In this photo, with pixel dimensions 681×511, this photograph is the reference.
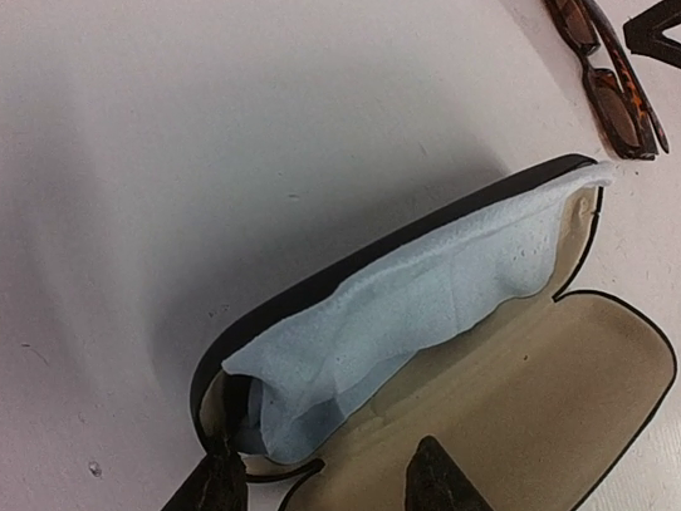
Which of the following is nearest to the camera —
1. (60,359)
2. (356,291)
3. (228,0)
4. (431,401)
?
(356,291)

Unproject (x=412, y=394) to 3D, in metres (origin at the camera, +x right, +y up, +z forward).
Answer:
(0.023, -0.044, 0.130)

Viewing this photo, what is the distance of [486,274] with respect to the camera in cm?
10.4

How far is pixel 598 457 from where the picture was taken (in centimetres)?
10.3

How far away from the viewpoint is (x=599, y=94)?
0.213 meters

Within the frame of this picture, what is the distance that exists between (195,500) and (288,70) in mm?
146

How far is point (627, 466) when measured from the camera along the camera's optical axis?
16.8 centimetres

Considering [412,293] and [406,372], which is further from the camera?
[406,372]

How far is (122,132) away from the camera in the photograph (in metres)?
0.130

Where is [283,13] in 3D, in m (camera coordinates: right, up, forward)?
(-0.024, 0.102, 0.161)

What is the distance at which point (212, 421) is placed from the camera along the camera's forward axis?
0.088 meters

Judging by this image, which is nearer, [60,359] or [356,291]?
[356,291]

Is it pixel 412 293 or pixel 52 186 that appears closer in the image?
pixel 412 293

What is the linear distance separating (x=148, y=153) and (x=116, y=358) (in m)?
0.067

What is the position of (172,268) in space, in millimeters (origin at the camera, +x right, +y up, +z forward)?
(-52, -4, 126)

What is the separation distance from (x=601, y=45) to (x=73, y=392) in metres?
0.352

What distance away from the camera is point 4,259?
0.108 metres

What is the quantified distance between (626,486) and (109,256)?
0.253m

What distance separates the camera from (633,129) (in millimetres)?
201

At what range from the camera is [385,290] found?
0.088 metres

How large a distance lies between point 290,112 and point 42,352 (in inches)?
4.67

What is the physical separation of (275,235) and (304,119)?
0.046m

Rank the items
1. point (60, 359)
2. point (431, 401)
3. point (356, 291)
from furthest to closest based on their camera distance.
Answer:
point (431, 401) > point (60, 359) > point (356, 291)
